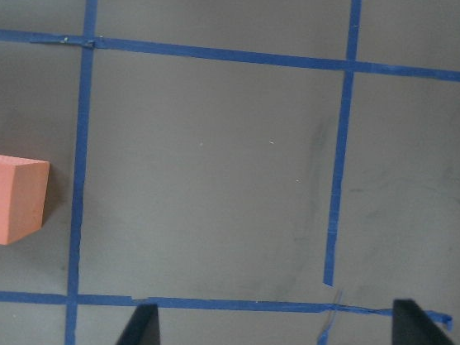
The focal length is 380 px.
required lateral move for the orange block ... Left
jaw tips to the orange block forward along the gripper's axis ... 14.0 cm
